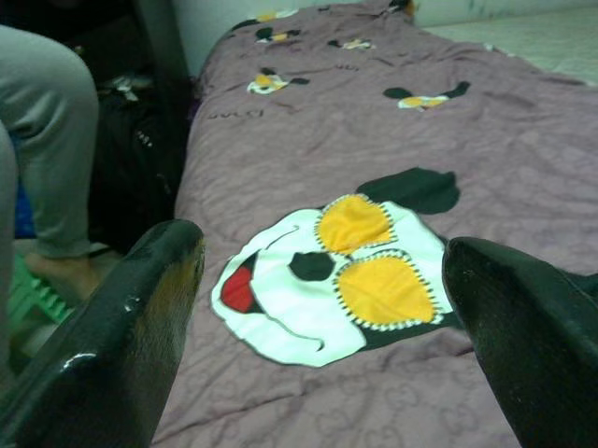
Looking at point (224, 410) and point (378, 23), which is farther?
point (378, 23)

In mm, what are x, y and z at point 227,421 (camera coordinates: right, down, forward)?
(-39, 107, 202)

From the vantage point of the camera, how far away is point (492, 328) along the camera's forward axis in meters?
0.08

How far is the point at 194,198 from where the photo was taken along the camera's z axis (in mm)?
452

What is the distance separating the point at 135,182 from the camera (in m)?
0.91

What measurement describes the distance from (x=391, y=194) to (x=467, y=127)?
0.21 metres

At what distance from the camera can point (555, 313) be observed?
6.2cm

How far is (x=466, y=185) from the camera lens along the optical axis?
1.247ft

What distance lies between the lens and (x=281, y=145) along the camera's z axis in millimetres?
533

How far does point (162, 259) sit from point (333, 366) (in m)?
0.17

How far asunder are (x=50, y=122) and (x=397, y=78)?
61.4 cm

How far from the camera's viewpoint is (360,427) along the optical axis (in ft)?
0.58

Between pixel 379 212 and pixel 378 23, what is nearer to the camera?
pixel 379 212

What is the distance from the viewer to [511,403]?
0.07 metres

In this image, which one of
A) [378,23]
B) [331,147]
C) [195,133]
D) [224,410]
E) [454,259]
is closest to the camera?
[454,259]

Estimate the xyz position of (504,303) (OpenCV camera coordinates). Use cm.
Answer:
(4.0, 1.6, 7.5)

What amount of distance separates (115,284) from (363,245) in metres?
0.26

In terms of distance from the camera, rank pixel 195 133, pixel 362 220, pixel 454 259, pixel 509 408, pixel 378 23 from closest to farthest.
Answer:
pixel 509 408
pixel 454 259
pixel 362 220
pixel 195 133
pixel 378 23

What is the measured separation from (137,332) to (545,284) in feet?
0.23

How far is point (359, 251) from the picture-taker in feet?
1.01

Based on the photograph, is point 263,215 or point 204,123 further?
point 204,123

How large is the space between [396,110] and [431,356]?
1.532 ft

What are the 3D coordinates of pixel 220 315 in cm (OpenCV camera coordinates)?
(-5.9, 6.8, 27.7)
